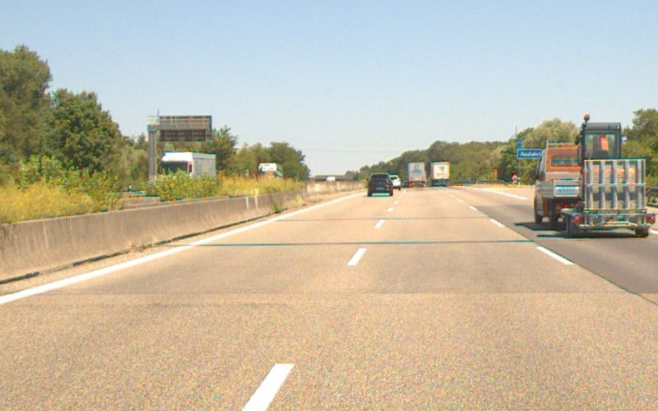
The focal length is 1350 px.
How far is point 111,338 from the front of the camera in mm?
13114

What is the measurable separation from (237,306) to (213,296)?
56.7 inches

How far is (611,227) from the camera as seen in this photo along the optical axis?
103 ft

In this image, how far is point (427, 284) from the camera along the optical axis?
62.1ft

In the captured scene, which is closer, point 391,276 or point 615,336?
point 615,336

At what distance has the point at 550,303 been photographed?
15.9 meters

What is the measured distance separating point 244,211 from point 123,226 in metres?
18.7

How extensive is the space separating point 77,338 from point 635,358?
5.26 meters

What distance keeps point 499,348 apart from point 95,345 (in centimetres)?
364

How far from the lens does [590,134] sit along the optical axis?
3235 cm

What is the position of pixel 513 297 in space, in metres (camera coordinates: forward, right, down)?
(16.96, 2.33, 1.11)

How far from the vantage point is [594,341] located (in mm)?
12476

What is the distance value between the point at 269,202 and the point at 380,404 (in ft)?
155

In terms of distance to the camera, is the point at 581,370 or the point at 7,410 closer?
the point at 7,410

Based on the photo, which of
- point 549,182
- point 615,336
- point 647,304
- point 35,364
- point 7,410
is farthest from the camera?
point 549,182

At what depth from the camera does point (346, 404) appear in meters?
9.19

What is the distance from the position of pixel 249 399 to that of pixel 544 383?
2.23 metres

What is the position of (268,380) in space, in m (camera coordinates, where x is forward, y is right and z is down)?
(10.34, -0.46, 1.26)

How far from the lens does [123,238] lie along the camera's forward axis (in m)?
27.8

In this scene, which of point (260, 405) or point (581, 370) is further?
point (581, 370)

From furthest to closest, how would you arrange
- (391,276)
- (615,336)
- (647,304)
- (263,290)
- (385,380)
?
1. (391,276)
2. (263,290)
3. (647,304)
4. (615,336)
5. (385,380)

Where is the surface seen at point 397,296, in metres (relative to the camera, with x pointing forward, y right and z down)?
(17.14, 0.88, 1.10)

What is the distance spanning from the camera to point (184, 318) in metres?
14.8
